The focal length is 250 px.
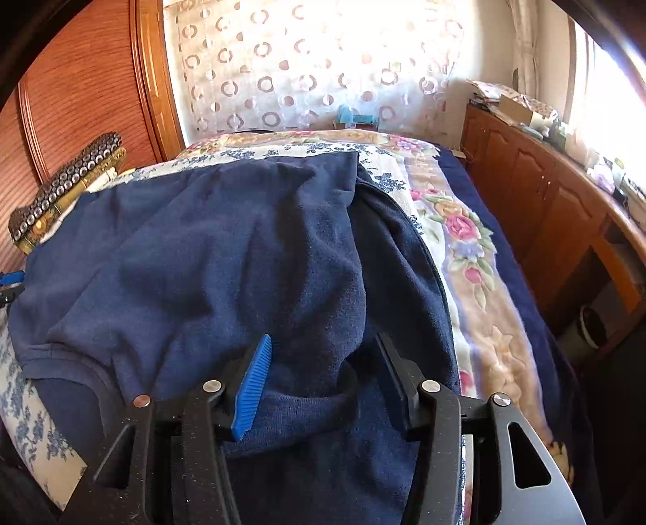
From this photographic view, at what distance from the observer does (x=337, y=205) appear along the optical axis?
175 mm

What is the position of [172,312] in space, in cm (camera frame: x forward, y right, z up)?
(13.5, -9.2, -2.9)

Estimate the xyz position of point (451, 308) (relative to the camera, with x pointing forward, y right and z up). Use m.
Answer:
(0.449, 0.250, -0.086)

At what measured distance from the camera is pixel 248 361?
0.088m

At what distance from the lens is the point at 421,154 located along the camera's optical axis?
1056mm

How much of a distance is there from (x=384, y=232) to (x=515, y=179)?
4.584 ft

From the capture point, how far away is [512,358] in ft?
1.146

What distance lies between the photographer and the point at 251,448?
3.14 inches

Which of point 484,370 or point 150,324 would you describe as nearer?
point 150,324

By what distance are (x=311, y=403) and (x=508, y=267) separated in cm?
63.8

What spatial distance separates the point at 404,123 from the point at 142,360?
6.661 feet

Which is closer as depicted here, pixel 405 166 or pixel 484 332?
pixel 484 332

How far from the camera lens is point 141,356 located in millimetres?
110

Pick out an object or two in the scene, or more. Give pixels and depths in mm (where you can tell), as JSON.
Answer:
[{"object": "flowered blanket", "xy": [464, 242], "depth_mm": 588}, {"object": "cluttered wooden cabinet", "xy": [537, 189]}]

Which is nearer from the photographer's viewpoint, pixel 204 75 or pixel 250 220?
pixel 250 220

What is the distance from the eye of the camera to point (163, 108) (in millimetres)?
1556

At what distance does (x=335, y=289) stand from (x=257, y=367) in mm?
59

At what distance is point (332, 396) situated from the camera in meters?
0.098
